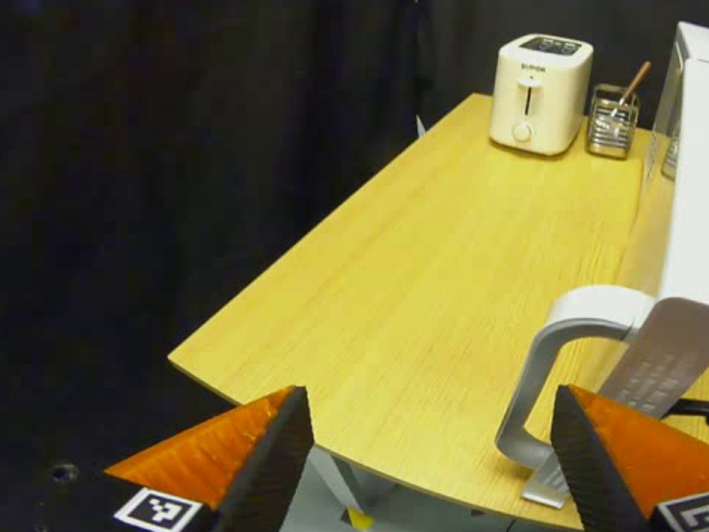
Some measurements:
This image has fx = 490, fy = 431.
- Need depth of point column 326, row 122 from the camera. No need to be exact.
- approx. 79 centimeters
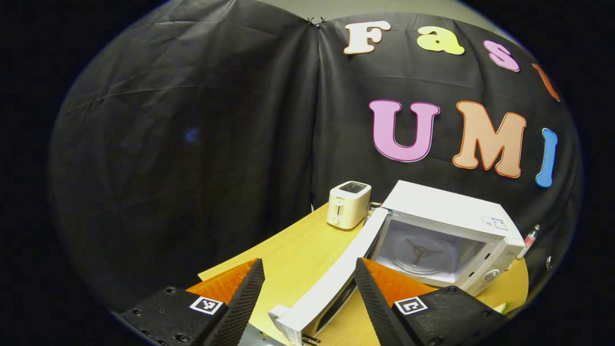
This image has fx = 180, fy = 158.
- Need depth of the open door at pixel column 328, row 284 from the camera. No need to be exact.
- approx. 19 centimeters
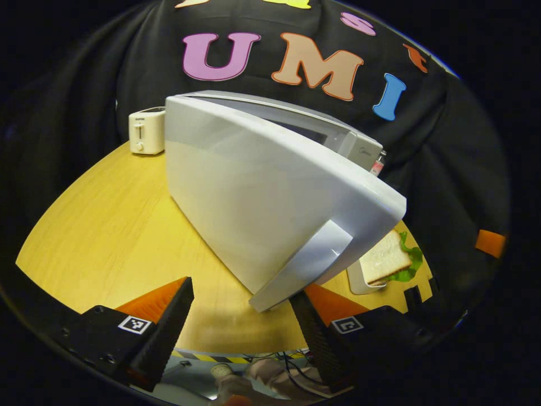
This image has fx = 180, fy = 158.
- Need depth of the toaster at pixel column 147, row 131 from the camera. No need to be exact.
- approx. 42 centimeters
